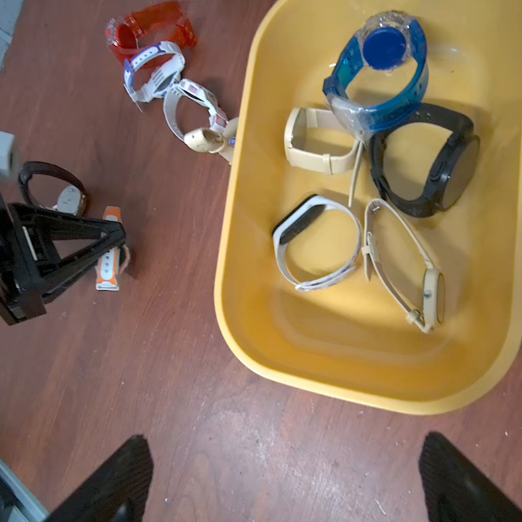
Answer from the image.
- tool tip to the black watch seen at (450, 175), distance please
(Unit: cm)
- 16.2 cm away.
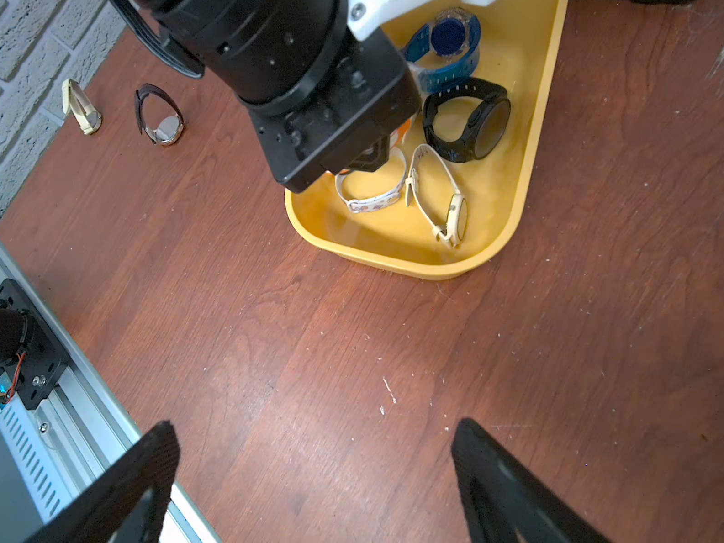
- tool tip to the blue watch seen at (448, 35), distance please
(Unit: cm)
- 32.4 cm away.
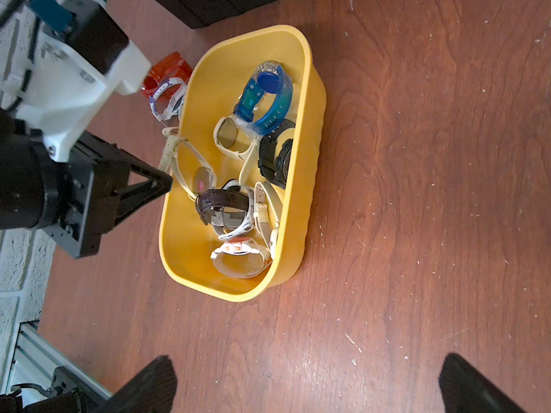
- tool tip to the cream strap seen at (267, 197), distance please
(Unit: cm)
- 23.4 cm away.
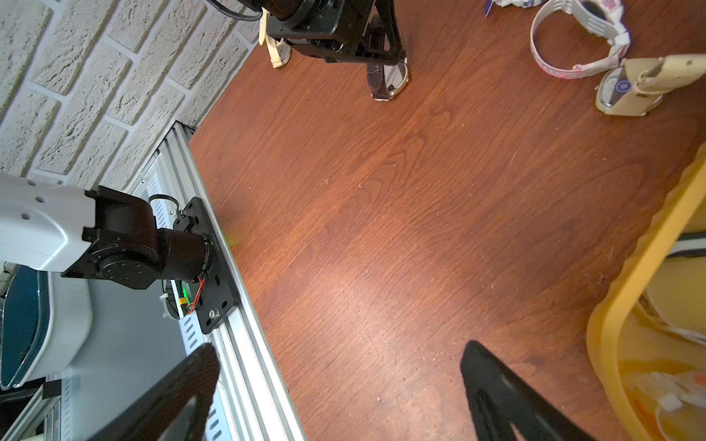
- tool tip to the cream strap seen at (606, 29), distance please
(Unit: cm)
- 27.6 cm away.
